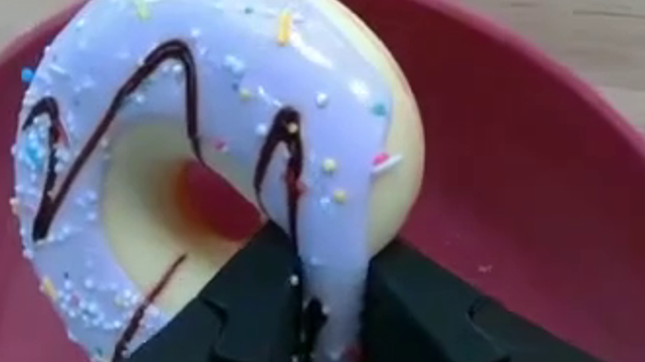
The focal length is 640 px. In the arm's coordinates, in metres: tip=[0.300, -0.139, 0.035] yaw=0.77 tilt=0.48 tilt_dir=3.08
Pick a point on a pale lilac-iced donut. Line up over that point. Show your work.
Pale lilac-iced donut: at (197, 152)
Where the gripper would land: (325, 242)
Error right in the picture ≈ -0.016 m
Error up in the picture ≈ 0.015 m
Picture right, in the arm's axes = (cos(yaw), sin(yaw)) = (cos(0.77), sin(0.77)) = (0.718, 0.696)
Picture up, in the arm's axes = (-sin(yaw), cos(yaw)) = (-0.696, 0.718)
Move = error right × picture right + error up × picture up = -0.016 × (0.718, 0.696) + 0.015 × (-0.696, 0.718) = (-0.022, 0.000) m
Goal = tip + move = (0.300, -0.139) + (-0.022, 0.000) = (0.278, -0.139) m
Length of the move = √((-0.022)² + 0.000²) = 0.022 m
Lined up before the move (within 0.02 m)? 0.022 ≥ 0.02, so no
